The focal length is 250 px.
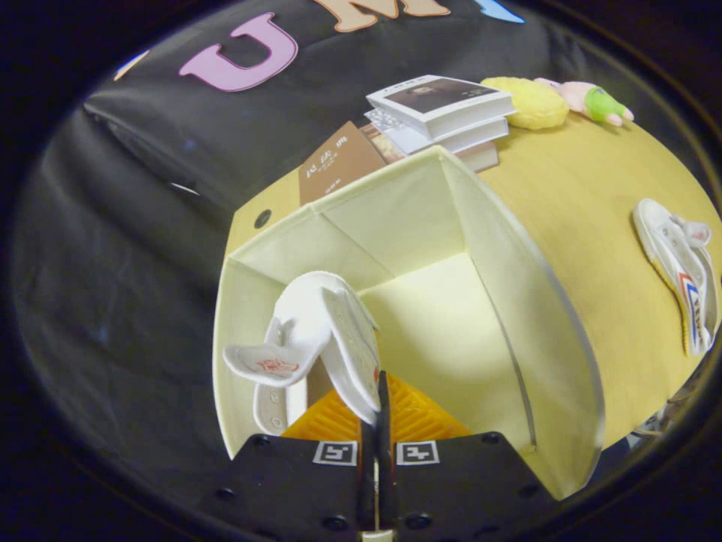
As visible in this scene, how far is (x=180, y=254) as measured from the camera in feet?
2.034

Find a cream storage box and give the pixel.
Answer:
(531, 301)

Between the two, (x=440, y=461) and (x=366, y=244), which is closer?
(x=440, y=461)

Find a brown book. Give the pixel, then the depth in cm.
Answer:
[338, 162], 39.1 cm

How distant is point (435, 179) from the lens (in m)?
0.150

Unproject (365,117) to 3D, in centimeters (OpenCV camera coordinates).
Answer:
(0.5, -55.2, 63.4)

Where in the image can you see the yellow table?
(583, 202)

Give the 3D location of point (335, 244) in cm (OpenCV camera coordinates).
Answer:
(-2.2, -2.6, 20.6)

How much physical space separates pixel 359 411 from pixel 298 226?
148 millimetres

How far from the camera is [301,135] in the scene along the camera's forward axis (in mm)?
657

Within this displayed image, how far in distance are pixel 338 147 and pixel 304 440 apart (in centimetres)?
48.4

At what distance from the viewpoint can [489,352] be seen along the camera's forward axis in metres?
0.194

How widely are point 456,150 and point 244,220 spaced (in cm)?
57.9

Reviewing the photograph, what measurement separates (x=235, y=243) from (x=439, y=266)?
1.810ft

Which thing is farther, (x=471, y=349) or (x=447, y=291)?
(x=447, y=291)

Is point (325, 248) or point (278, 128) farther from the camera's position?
point (278, 128)

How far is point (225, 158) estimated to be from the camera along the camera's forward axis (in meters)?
0.651

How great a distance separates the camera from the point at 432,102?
27.1cm

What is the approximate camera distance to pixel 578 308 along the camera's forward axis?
17.6 centimetres

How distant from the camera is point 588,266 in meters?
0.185

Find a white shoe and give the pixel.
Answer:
(313,331)
